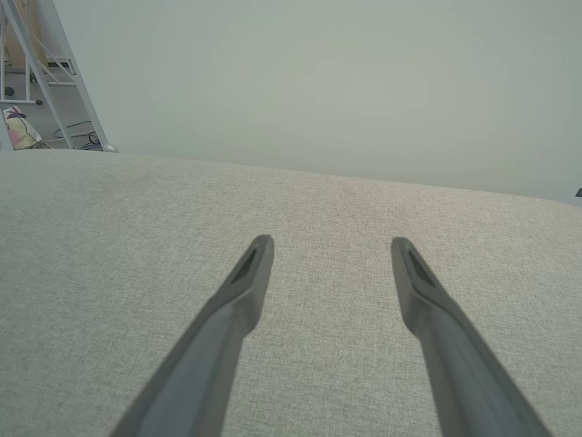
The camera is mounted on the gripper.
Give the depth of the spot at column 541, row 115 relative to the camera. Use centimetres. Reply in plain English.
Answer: The camera sees the spot at column 541, row 115 at a depth of 49.1 centimetres.
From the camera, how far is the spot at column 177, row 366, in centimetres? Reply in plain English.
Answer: In this image, the depth of the spot at column 177, row 366 is roughly 6.3 centimetres.
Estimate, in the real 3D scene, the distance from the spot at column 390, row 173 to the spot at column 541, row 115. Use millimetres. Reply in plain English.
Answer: Measured in 3D, the distance from the spot at column 390, row 173 to the spot at column 541, row 115 is 296 millimetres.
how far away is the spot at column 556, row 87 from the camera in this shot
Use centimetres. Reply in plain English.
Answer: The spot at column 556, row 87 lies at roughly 45.9 centimetres from the camera.
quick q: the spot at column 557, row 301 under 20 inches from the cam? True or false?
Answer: True.
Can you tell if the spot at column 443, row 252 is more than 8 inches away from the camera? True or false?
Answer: True.
